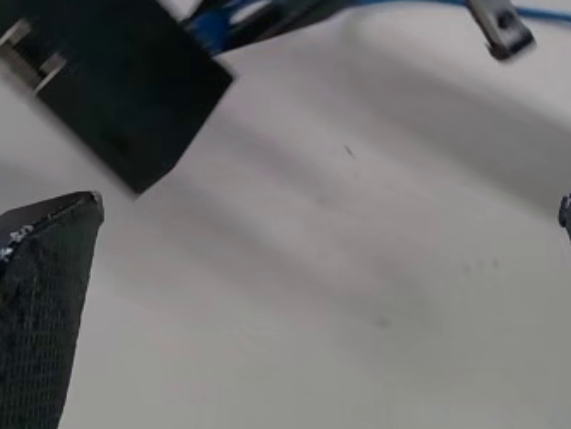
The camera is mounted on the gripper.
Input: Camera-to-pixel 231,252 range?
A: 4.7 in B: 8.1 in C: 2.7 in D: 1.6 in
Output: B
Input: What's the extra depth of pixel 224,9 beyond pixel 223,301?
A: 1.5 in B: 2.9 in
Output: A
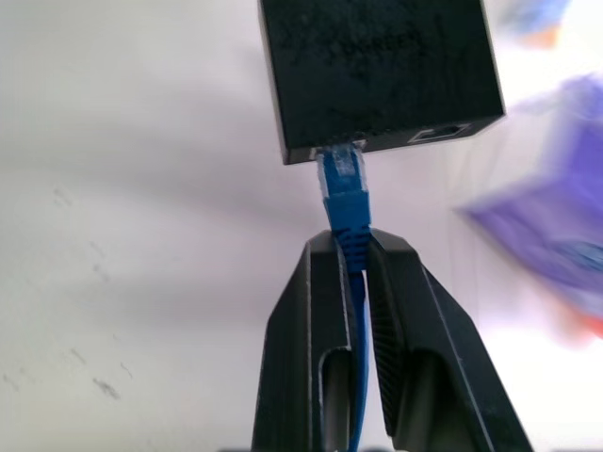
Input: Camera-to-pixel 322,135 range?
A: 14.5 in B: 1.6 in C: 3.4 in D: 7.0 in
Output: C
